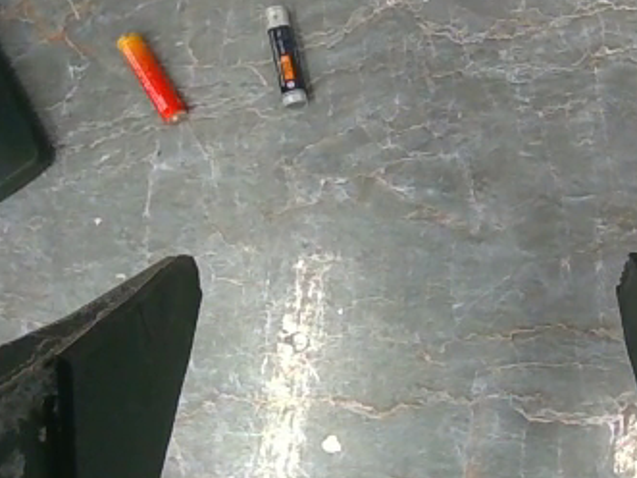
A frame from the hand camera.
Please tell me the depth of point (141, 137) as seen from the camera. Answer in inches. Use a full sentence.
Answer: Seen from the camera, point (141, 137) lies at a depth of 13.0 inches.
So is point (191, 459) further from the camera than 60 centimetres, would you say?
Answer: nope
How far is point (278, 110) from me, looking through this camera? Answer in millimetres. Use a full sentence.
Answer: The depth of point (278, 110) is 313 millimetres.
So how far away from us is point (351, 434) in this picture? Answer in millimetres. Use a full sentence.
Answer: Measured from the camera, point (351, 434) is 294 millimetres away.
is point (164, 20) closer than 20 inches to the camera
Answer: yep
